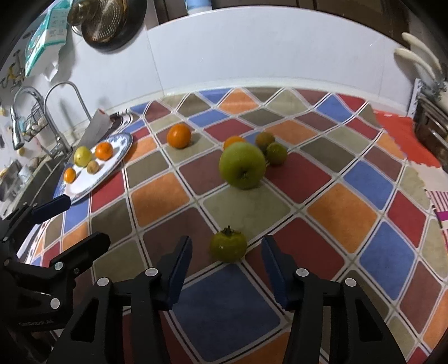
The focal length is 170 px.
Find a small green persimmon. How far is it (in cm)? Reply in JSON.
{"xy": [228, 246], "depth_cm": 12.7}
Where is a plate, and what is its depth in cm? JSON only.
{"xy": [123, 145], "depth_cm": 30.5}
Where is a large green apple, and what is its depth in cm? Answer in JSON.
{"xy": [242, 164], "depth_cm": 16.2}
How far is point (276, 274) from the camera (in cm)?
7.7
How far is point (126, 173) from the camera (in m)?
0.248
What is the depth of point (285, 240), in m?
0.145
